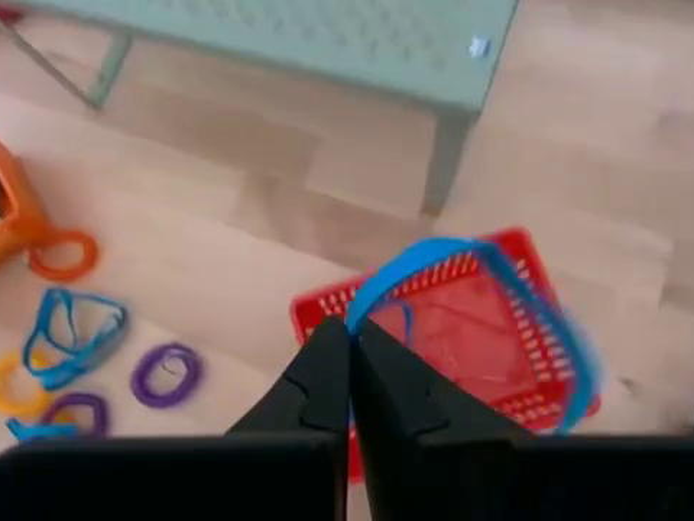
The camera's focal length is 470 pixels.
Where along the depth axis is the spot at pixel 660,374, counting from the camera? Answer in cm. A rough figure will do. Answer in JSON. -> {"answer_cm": 32}
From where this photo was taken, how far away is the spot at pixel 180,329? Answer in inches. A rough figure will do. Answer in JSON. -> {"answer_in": 14}
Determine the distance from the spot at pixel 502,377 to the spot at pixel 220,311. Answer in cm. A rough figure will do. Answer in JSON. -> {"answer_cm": 20}
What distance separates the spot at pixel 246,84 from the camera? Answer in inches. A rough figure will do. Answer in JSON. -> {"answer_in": 15}
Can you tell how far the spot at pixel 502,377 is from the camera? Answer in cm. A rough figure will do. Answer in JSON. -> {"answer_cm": 32}
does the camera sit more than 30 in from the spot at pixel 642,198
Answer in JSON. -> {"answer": false}
